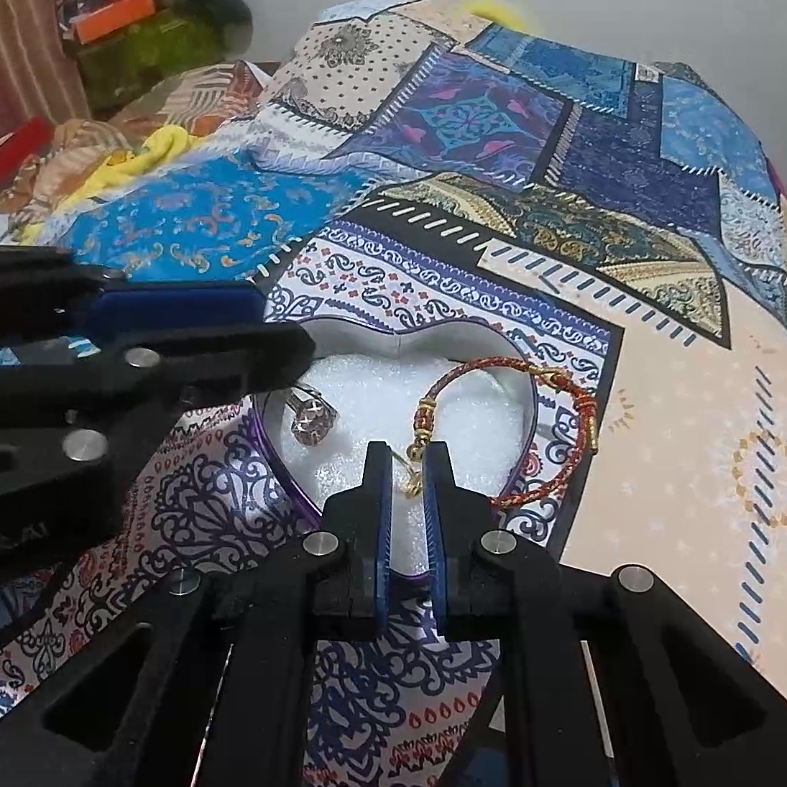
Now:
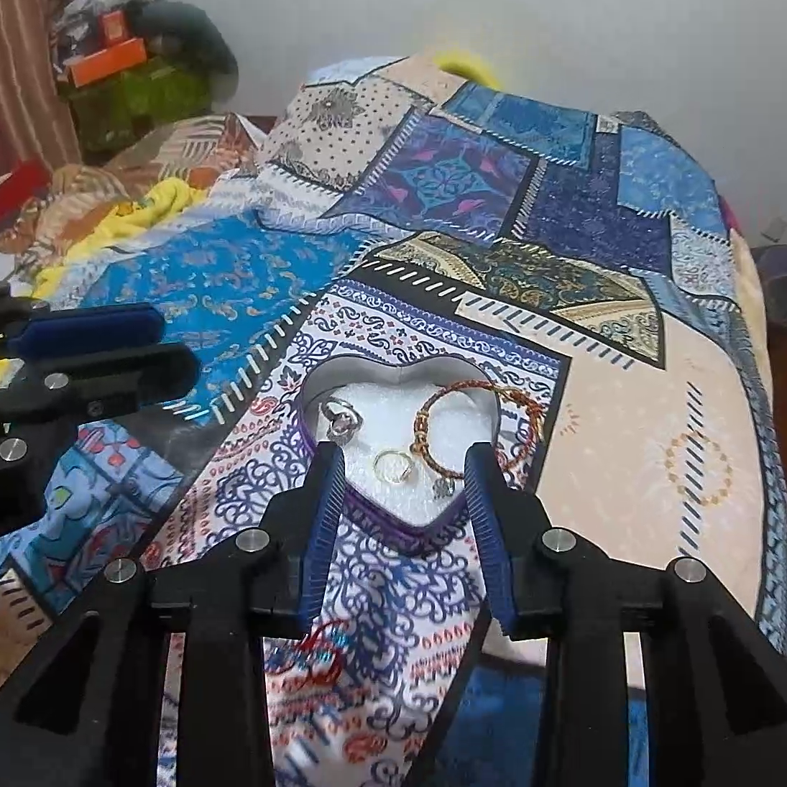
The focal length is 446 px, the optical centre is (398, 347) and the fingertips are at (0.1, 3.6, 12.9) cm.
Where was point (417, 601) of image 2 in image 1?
[407, 664]
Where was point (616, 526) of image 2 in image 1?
[674, 554]
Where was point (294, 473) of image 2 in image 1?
[252, 476]
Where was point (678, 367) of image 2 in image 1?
[744, 347]
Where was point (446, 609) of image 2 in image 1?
[445, 675]
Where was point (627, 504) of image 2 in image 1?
[688, 526]
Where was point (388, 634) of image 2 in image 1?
[364, 707]
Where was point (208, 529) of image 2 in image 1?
[143, 544]
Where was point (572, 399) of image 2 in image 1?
[625, 383]
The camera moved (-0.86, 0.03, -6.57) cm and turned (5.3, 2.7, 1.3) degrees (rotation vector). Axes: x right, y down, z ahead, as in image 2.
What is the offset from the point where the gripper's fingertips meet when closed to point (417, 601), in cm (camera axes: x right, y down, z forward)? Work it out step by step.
Match in image 1: (407, 664)
Lens distortion: too large to triangulate
Depth: about 17.2 cm
Right of the camera: about 0.9 cm
Down from the camera: about 11.2 cm
Offset = (right, down, depth) - fingertips = (0.9, 11.2, 17.2) - (0.1, 3.6, 12.9) = (0.8, 7.6, 4.3) cm
Between the fingers? no
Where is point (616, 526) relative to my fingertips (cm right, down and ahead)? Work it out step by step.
Match in image 1: (674, 554)
Lens distortion: too large to triangulate
Depth: about 20.3 cm
Right of the camera: about 11.6 cm
Down from the camera: about 9.6 cm
Offset = (right, down, depth) - fingertips = (11.6, 9.6, 20.3) - (0.1, 3.6, 12.9) = (11.5, 6.0, 7.4) cm
Between the fingers? no
